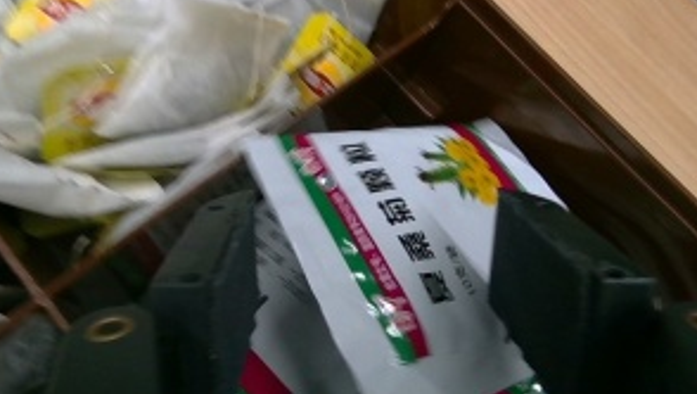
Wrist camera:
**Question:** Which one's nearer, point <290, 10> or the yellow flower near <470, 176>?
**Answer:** yellow flower near <470, 176>

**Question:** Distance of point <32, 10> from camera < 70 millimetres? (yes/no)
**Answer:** No

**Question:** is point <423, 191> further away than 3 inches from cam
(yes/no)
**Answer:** Yes

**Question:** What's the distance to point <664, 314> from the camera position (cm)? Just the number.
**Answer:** 6.6

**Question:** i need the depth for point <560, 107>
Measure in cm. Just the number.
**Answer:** 13.9

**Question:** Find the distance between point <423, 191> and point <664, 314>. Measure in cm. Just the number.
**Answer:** 5.1

